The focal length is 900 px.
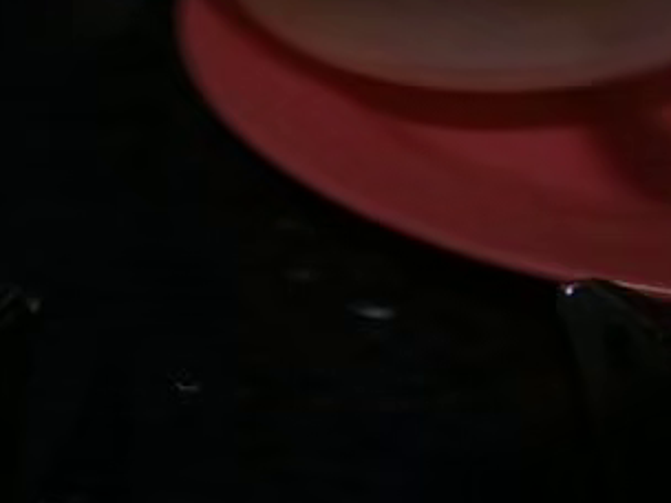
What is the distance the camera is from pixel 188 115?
20.5 centimetres

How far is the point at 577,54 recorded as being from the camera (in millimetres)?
161

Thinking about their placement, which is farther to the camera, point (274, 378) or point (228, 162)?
point (228, 162)

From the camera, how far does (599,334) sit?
0.10 meters

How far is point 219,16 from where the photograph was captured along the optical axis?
0.651ft

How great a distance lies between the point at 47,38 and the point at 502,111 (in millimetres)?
133

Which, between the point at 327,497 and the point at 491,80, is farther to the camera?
the point at 491,80

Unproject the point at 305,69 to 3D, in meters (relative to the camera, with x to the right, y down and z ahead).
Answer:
(-0.006, -0.039, 0.191)

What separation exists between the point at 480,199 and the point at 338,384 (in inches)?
1.62

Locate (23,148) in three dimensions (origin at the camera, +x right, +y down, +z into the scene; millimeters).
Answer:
(-73, -24, 204)

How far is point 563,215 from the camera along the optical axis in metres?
0.16

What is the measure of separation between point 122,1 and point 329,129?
0.11 meters

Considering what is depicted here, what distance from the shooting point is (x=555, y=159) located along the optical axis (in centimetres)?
17.2

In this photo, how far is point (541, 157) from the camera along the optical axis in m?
0.17

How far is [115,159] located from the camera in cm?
19.7

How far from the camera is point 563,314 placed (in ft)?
0.37

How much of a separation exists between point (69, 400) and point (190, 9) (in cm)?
9.5

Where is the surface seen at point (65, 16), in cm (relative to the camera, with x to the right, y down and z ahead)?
(-7.8, -6.8, 25.1)

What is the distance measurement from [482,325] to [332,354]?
0.03 metres

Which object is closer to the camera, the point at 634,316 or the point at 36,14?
the point at 634,316

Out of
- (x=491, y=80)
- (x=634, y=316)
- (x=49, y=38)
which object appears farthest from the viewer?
(x=49, y=38)

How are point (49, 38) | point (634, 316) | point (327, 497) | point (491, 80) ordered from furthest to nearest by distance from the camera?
point (49, 38), point (491, 80), point (327, 497), point (634, 316)

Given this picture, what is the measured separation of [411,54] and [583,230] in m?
0.04
